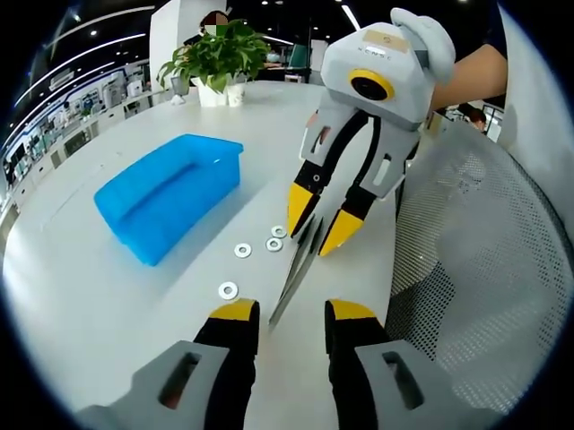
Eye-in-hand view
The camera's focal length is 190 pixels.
Along the camera's viewing axis, point (341, 169) is 284 mm out.
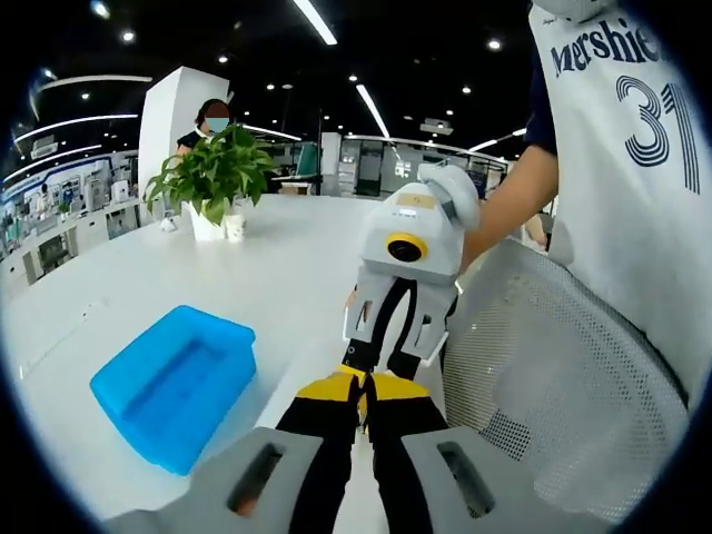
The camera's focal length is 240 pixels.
Along the camera's viewing axis, the container near (172, 379) is 172 mm out.
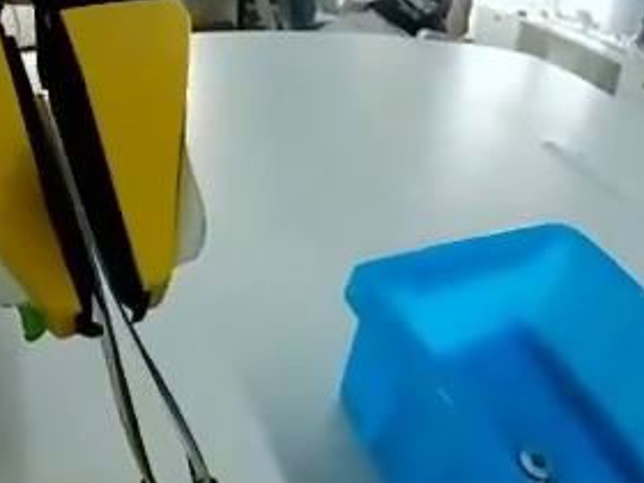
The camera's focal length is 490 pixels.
Along the camera's viewing axis, point (240, 90) is 440 mm out.
